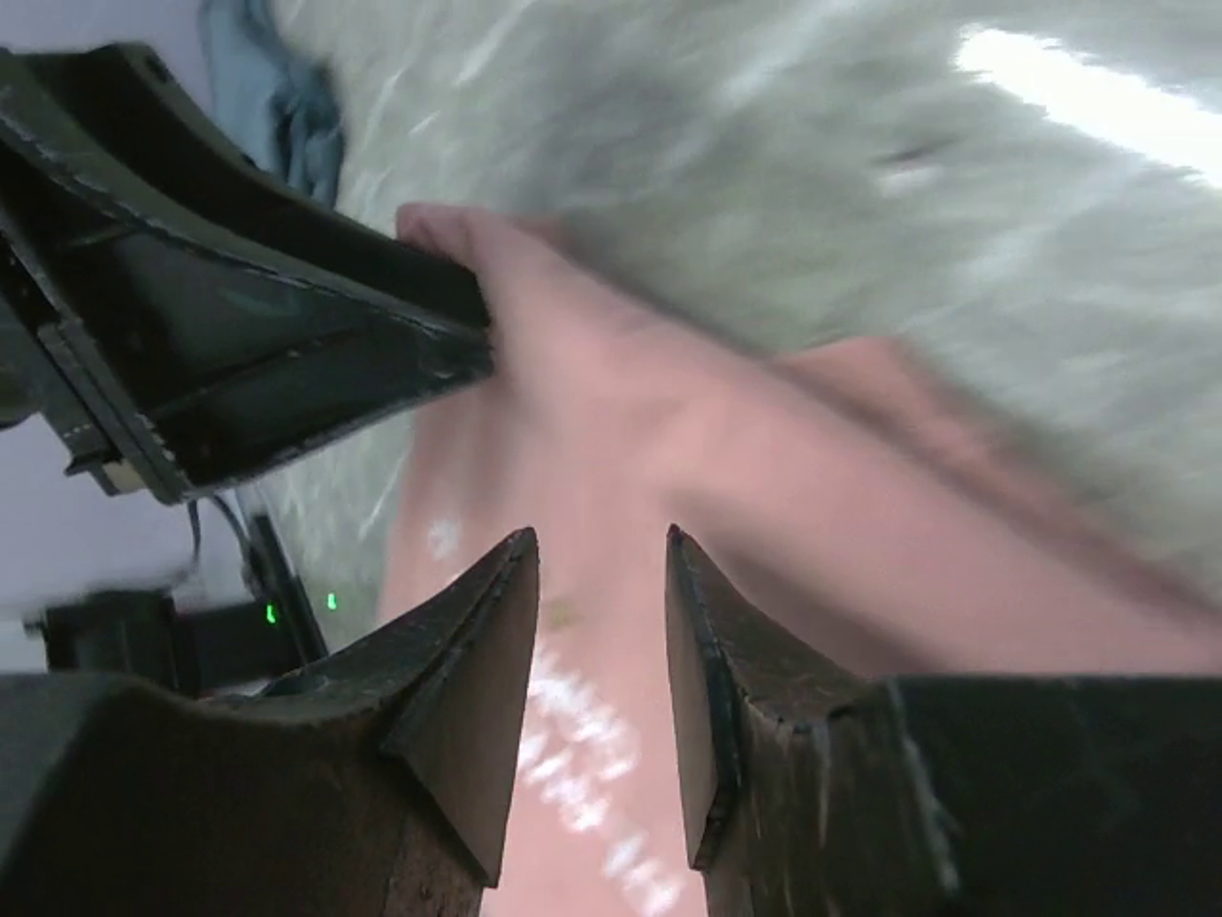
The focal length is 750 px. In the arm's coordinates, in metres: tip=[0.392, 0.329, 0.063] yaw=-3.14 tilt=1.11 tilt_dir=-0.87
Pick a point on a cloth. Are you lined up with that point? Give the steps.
Cloth: at (273, 104)
Where the gripper would land, going straight down: (774, 517)
Gap right in the picture ≈ -0.291 m
Gap up in the picture ≈ 0.163 m
Picture right, in the arm's axes = (cos(yaw), sin(yaw)) = (cos(-3.14), sin(-3.14)) = (-1.000, -0.002)
Picture up, in the arm's axes = (-sin(yaw), cos(yaw)) = (0.002, -1.000)
Move = gap right * picture right + gap up * picture up = -0.291 * (-1.000, -0.002) + 0.163 * (0.002, -1.000) = (0.291, -0.162) m
Target = tip + move = (0.392, 0.329) + (0.291, -0.162) = (0.683, 0.167) m
Length of the move = sqrt(0.291^2 + (-0.162)^2) = 0.333 m
Lined up (within 0.02 m)? 0.333 >= 0.02, so no
